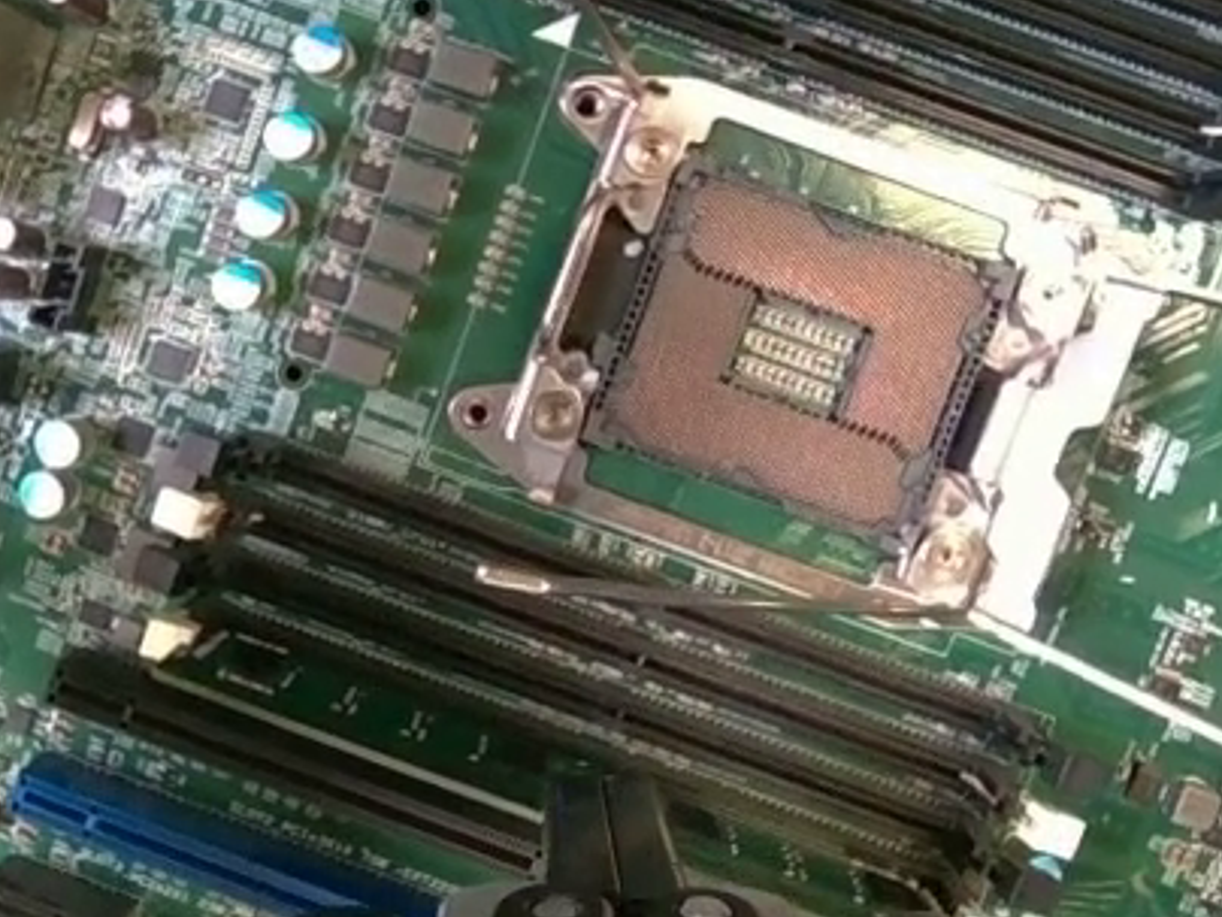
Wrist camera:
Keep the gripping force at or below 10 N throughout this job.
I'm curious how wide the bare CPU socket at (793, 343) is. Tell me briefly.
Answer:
It measures about 0.087 metres.
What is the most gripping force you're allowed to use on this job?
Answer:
10 N
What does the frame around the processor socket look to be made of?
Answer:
Shiny metal
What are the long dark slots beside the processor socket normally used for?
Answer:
Holding memory (RAM) modules
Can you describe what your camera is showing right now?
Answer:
I'm looking down at a green computer motherboard with an open, empty CPU socket, long dark memory slots on either side of it, a blue expansion slot at the lower left and dark gripper jaws at the bottom edge.
